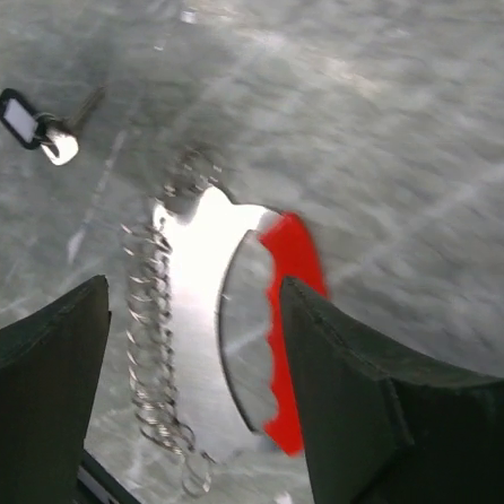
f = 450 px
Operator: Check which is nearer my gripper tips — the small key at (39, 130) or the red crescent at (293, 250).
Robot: the red crescent
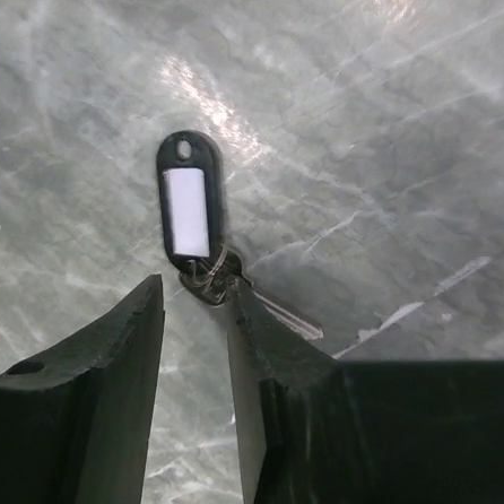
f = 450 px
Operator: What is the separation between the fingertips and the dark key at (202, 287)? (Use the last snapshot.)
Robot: 0.8 centimeters
